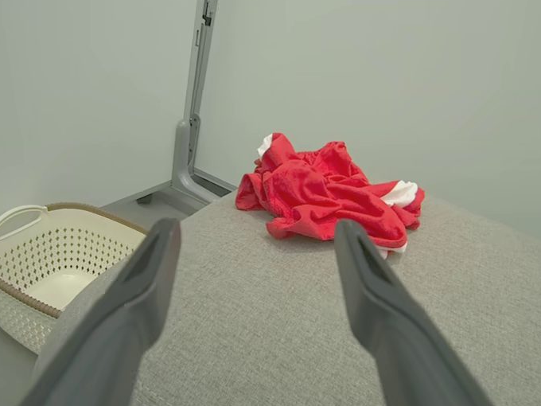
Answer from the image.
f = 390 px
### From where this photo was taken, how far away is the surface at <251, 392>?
0.242 metres.

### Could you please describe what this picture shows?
A crumpled red and white garment lies on a grey fabric surface in front of two gripper fingers, with a cream basket to the left and a grey metal post behind.

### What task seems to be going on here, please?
The gripper seems to be about to pick up the red garment, perhaps to put it in the basket.

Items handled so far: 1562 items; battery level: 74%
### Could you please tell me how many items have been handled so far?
So far, 1562 items have been handled.

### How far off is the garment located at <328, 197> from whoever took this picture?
0.401 metres.

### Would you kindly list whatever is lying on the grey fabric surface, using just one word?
Clothing

